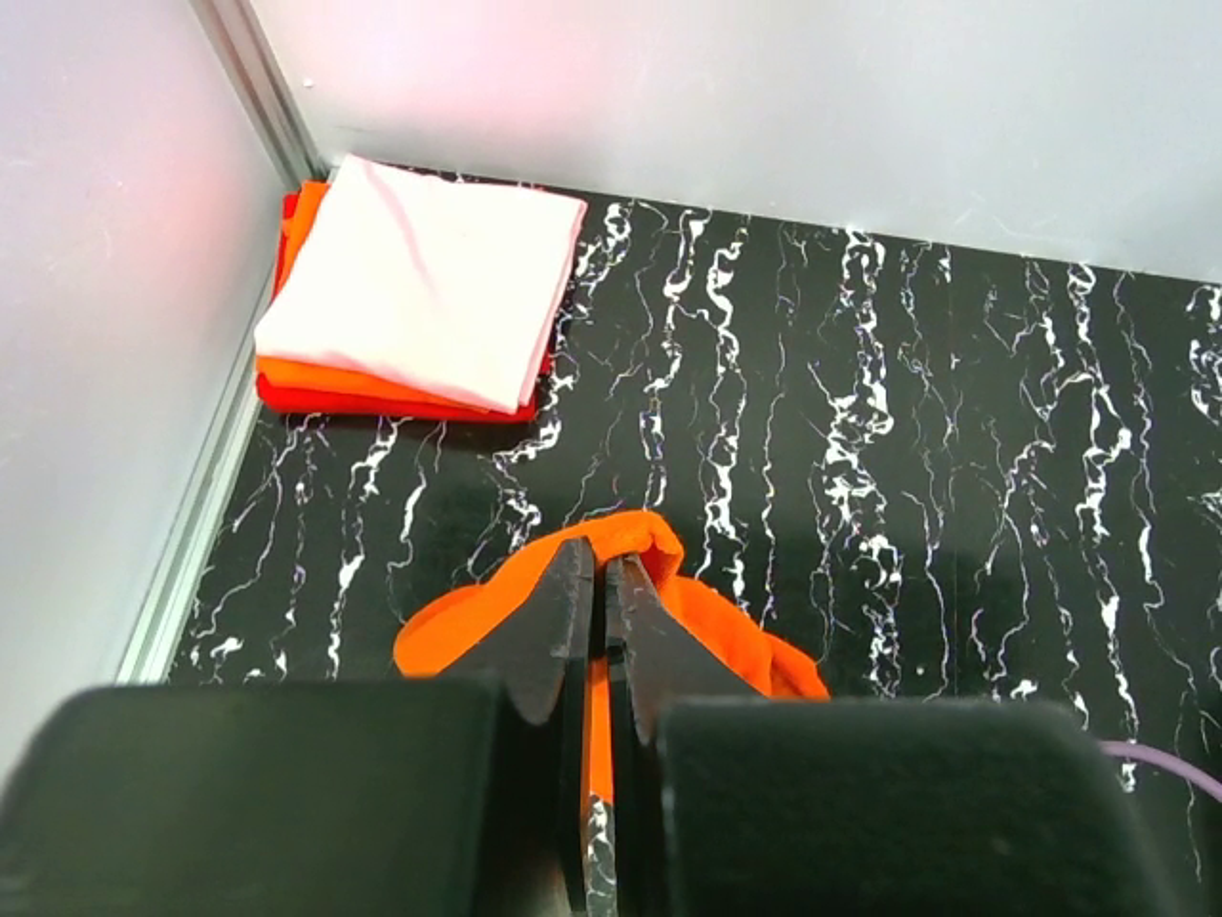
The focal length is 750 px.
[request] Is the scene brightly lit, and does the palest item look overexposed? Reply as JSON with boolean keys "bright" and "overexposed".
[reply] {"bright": true, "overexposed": true}
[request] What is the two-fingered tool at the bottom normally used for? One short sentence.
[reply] It is used for grasping and moving objects.
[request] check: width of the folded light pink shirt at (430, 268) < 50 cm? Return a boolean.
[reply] true
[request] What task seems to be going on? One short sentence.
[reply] A gripper is handling an orange cloth item, seemingly to fold or stack it.
